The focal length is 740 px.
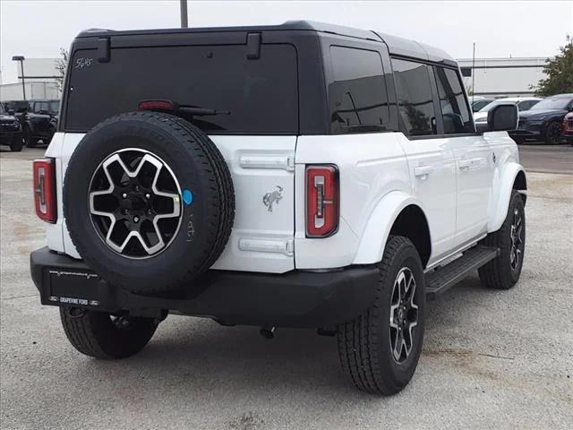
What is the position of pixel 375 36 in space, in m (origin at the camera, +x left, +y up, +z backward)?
(-0.53, 1.07, -4.39)

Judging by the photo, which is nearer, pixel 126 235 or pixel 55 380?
pixel 126 235

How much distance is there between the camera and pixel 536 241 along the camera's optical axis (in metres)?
8.57

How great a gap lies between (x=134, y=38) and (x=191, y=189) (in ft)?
3.61

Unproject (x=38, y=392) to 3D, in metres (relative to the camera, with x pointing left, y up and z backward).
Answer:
(1.41, -1.01, -4.19)

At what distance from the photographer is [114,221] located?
3545 millimetres

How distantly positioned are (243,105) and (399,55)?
4.59 feet

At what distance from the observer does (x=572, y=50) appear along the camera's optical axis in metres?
41.2

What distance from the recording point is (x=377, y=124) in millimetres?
4109

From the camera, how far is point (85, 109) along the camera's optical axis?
4.09 m

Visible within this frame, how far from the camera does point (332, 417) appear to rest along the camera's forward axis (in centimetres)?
378

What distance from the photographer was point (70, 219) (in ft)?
11.9

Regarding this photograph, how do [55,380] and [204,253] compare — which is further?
[55,380]

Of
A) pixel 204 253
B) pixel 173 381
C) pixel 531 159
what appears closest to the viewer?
pixel 204 253

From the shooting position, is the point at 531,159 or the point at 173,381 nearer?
the point at 173,381

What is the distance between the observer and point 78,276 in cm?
391

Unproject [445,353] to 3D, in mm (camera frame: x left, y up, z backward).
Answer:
(-1021, -889, -4734)

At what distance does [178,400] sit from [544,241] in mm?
5830

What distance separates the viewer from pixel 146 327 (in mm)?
4906

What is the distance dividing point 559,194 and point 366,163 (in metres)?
9.67

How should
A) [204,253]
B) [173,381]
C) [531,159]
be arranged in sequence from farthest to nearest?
[531,159] > [173,381] > [204,253]

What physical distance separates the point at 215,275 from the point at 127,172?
67 cm

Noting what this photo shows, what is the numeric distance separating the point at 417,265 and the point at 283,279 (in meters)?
0.98
